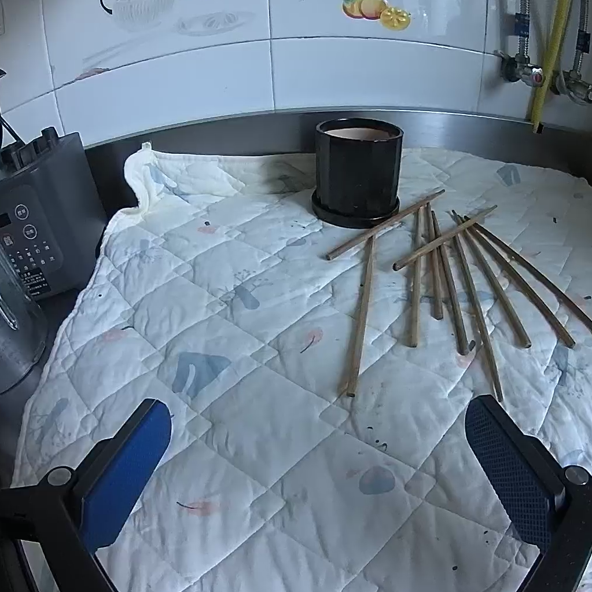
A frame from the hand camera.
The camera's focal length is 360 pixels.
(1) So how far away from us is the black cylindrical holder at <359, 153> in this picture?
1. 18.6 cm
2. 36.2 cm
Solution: 2
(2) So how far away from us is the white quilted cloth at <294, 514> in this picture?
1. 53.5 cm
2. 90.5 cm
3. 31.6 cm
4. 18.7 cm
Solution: 4
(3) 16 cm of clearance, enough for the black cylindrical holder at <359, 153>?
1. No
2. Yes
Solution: 2
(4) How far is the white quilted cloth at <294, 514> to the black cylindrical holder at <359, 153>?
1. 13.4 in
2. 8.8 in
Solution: 1
